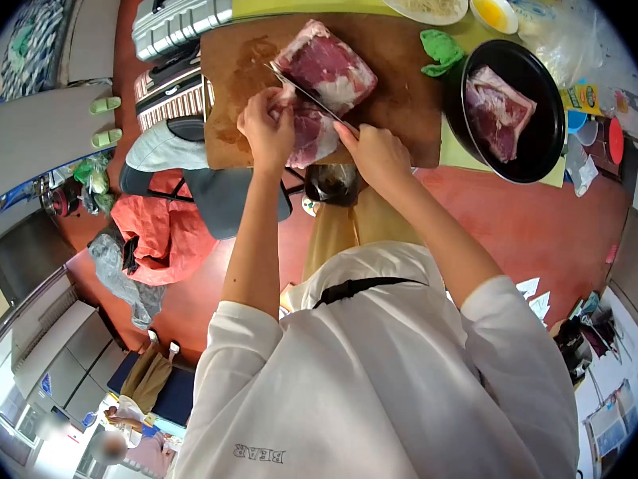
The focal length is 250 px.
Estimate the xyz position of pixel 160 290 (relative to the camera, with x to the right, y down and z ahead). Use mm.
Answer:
(-1149, 364, 1484)

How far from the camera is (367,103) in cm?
37.7

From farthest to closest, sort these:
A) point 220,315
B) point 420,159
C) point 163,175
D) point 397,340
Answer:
1. point 163,175
2. point 420,159
3. point 220,315
4. point 397,340

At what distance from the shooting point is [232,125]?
0.405 meters

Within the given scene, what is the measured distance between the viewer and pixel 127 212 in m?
1.010

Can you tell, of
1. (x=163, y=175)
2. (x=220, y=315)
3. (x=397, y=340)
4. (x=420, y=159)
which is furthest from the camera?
(x=163, y=175)

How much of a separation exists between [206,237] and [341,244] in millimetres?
745

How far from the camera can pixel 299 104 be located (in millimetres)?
349

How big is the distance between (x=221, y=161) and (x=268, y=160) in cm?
19.1

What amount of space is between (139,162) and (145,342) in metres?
2.956

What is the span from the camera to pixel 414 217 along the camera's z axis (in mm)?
279

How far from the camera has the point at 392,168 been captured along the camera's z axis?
0.293 metres

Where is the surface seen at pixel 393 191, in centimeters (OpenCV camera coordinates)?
(9.2, -5.9, 29.0)

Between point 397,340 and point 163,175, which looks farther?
point 163,175

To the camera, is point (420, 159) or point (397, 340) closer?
point (397, 340)

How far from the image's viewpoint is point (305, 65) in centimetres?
30.9

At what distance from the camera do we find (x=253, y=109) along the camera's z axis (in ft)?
0.981

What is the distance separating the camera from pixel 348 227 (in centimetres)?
84.7

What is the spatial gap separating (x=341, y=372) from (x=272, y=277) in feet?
0.536

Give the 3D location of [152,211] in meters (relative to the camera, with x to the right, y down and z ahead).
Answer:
(-0.755, -0.136, 0.931)

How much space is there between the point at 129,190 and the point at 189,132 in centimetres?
31.4

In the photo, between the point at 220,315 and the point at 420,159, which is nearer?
the point at 220,315

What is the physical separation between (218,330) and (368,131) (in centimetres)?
31.5
